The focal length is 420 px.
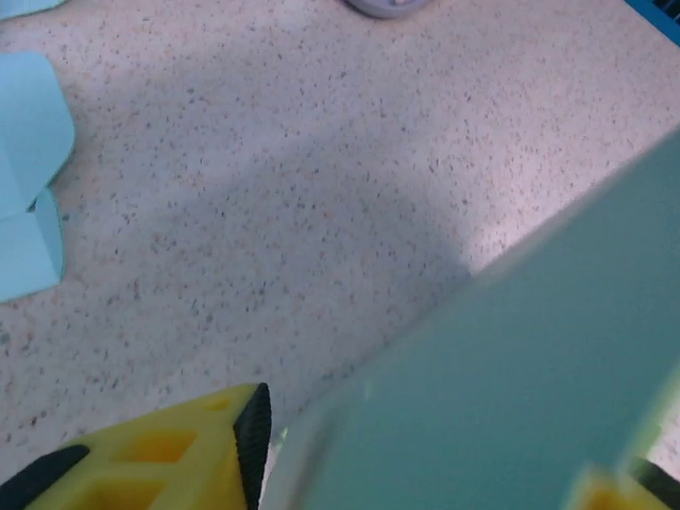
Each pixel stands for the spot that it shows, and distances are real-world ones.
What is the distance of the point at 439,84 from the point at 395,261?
0.166 metres

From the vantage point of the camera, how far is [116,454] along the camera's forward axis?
61 millimetres

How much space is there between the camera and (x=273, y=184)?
0.809 feet

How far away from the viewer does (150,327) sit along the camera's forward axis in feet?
0.640

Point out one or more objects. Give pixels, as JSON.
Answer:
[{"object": "box", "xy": [510, 351]}]

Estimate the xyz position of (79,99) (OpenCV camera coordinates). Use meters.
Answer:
(-0.153, -0.091, 0.239)

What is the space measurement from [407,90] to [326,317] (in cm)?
19.1

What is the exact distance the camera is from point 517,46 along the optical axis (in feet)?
1.230

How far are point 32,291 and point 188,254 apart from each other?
7.0 centimetres

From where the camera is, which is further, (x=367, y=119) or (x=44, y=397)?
(x=367, y=119)

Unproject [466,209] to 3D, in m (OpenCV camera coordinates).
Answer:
(0.084, -0.030, 0.275)

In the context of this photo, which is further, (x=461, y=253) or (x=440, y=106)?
(x=440, y=106)

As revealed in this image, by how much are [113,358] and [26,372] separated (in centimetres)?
3.4

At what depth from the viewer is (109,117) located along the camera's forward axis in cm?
23.9

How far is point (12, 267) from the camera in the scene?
189 millimetres

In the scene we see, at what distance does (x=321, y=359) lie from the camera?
0.208 metres

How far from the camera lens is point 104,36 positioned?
264 mm

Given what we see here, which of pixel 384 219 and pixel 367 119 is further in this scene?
pixel 367 119
